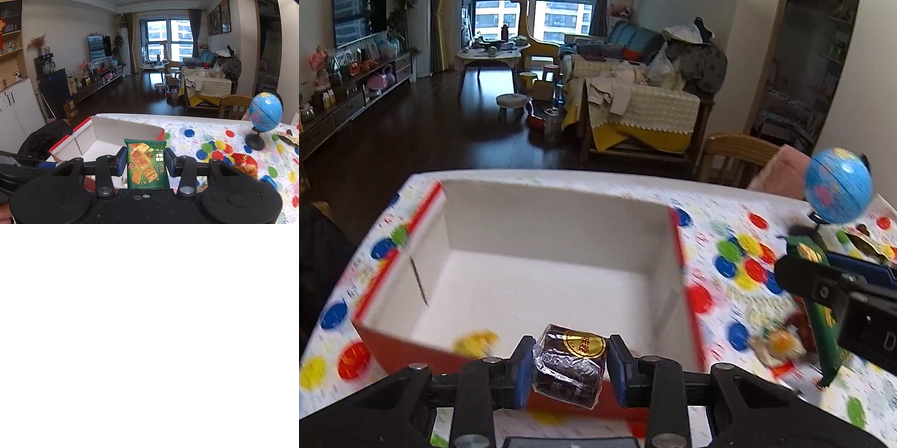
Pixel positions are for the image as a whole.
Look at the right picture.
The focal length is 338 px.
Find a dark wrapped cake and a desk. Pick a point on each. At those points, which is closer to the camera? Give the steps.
Dark wrapped cake: pixel (567, 371), depth ≈ 13.3 cm
Desk: pixel (716, 229), depth ≈ 53.2 cm
Depths: 13.3 < 53.2
Closer: dark wrapped cake
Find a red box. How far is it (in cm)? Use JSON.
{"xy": [682, 274], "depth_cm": 30.4}
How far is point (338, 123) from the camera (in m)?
2.086
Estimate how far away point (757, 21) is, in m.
1.445
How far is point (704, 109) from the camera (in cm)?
185.6
